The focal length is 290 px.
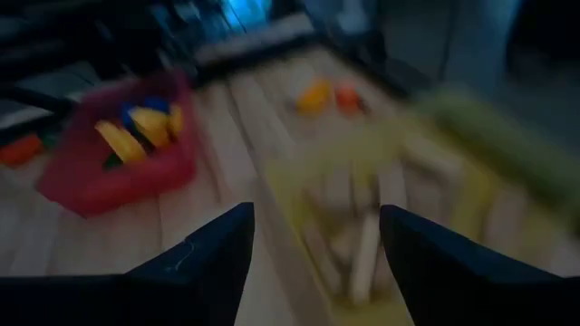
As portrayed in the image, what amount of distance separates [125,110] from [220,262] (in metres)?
0.54

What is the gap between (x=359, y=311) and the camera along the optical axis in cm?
25.8

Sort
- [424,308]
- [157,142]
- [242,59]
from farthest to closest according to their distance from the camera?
1. [242,59]
2. [157,142]
3. [424,308]

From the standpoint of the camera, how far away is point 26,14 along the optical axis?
2.569 feet

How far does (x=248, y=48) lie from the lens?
2.222 feet

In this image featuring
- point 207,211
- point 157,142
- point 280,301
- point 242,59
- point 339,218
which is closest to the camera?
point 280,301

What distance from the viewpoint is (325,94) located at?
0.49 meters

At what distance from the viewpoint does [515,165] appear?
0.31 m

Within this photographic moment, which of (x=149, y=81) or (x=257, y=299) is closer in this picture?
(x=257, y=299)

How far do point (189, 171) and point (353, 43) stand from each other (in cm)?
39.2

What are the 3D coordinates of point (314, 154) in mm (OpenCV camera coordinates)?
(30, -14, 406)

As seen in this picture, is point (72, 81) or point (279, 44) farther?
point (72, 81)

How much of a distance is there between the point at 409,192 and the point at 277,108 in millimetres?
284

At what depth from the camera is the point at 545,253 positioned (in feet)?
0.89

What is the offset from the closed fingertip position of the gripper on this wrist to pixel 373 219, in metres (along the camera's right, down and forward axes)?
(0.065, 0.033, 0.166)

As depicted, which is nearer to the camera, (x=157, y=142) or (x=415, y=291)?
(x=415, y=291)

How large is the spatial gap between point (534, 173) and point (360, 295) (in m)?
0.22

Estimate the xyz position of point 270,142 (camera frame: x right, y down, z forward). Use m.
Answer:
(-0.033, -0.033, 0.444)

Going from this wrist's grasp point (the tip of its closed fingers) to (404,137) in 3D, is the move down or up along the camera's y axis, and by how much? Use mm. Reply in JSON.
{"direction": "up", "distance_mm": 53}

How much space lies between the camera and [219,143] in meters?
0.46

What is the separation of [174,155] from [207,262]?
0.33m

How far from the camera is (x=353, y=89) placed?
0.47 meters

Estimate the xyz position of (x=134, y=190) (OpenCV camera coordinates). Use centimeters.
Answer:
(-20.8, 3.4, 38.6)

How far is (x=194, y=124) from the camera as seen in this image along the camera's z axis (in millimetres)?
513

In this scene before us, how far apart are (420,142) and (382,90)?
6.90 inches

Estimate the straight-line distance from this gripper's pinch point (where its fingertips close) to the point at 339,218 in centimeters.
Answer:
19.8

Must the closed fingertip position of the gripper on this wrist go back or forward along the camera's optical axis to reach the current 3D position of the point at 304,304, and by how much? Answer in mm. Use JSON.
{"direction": "forward", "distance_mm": 163}
